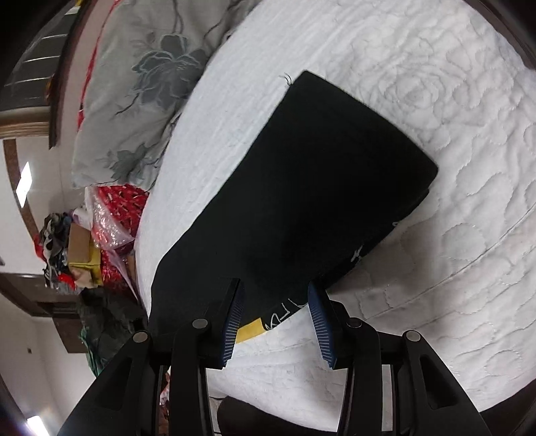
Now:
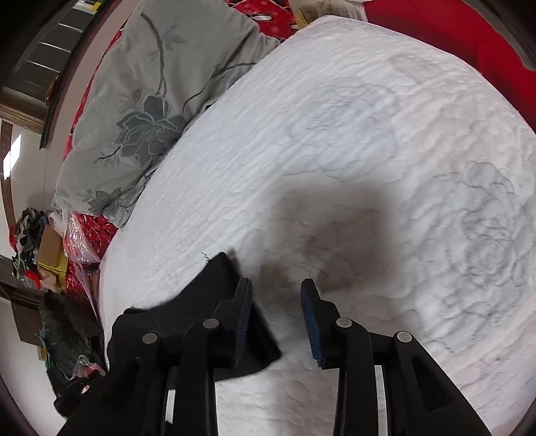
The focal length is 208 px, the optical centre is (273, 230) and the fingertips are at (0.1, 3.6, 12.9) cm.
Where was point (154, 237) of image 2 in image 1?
[192, 157]
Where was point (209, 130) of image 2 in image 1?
[240, 43]
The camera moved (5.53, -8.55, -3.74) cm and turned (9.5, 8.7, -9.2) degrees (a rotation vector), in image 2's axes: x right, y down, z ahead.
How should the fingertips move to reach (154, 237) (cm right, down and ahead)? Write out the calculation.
Same point in image 1: (192, 157)
Lens distortion: too large to triangulate
Estimated depth ≈ 28.3 cm
Right of the camera ≈ -18.4 cm
Down from the camera ≈ 1.1 cm
From the fingertips = (right, down, depth) − fingertips = (-18.4, 1.1, 28.3) − (0.1, 3.6, 12.9) = (-18.5, -2.5, 15.4) cm
Between the fingers? no
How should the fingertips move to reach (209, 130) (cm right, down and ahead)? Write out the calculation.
Same point in image 1: (240, 43)
Lens distortion: too large to triangulate
Estimated depth ≈ 26.6 cm
Right of the camera ≈ -9.2 cm
Down from the camera ≈ -14.4 cm
From the fingertips = (right, down, depth) − fingertips = (-9.2, -14.4, 26.6) − (0.1, 3.6, 12.9) = (-9.3, -18.0, 13.7) cm
Between the fingers? no
